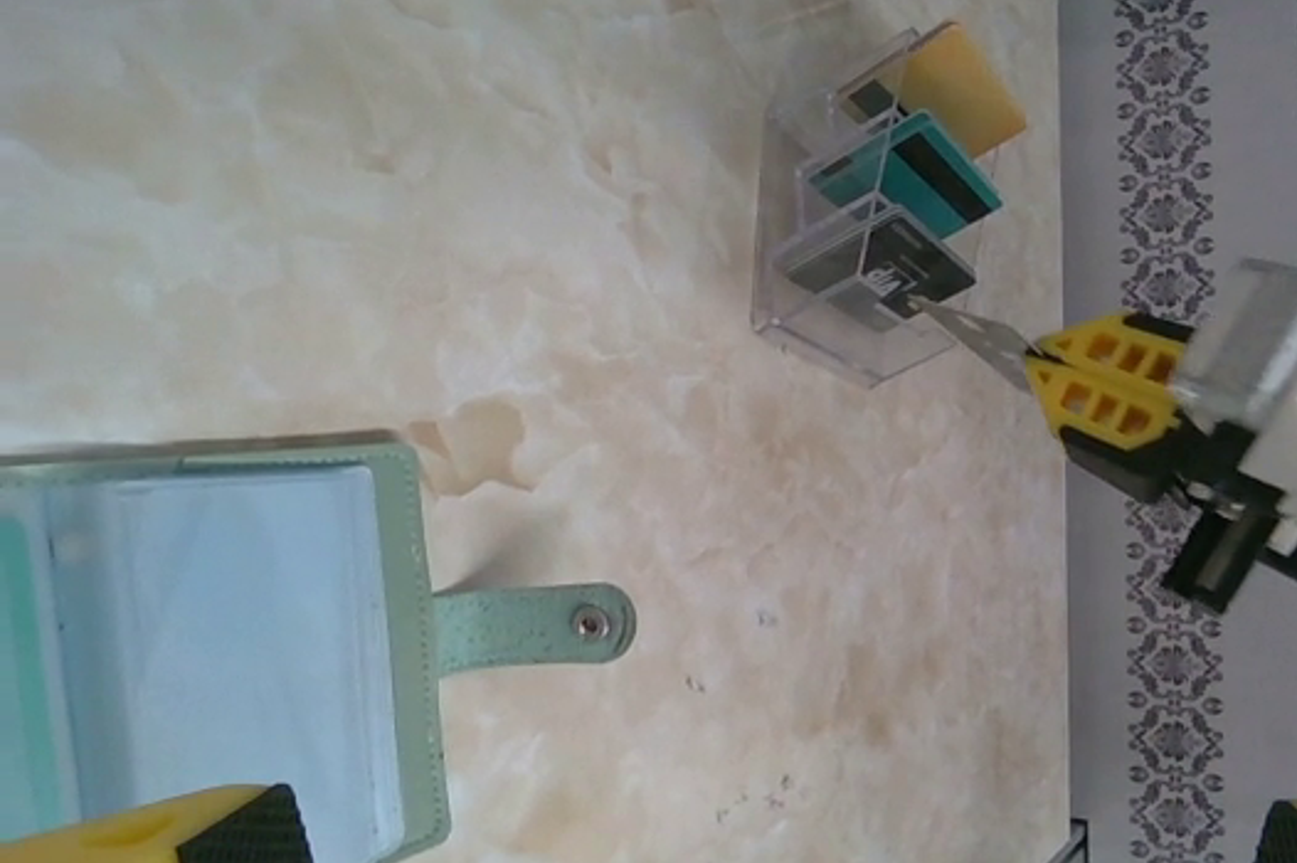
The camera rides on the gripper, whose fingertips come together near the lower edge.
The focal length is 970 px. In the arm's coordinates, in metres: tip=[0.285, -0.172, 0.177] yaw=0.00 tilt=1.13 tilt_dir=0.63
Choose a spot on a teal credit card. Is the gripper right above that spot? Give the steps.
Teal credit card: pixel (913, 159)
Going straight down, the gripper lands at: (38, 718)
Error right in the image: about 0.268 m
Error up in the image: about 0.200 m
Image right, in the arm's axes = (cos(yaw), sin(yaw)) = (cos(0.00), sin(0.00)) = (1.000, 0.000)
Image up, in the arm's axes = (-sin(yaw), cos(yaw)) = (0.000, 1.000)
Move = error right * image right + error up * image up = 0.268 * (1.000, 0.000) + 0.200 * (0.000, 1.000) = (0.268, 0.200) m
New position = tip + move = (0.285, -0.172) + (0.268, 0.200) = (0.553, 0.028) m
Length of the move = sqrt(0.268^2 + 0.200^2) = 0.334 m
Lined up (within 0.02 m)? 0.334 >= 0.02, so no
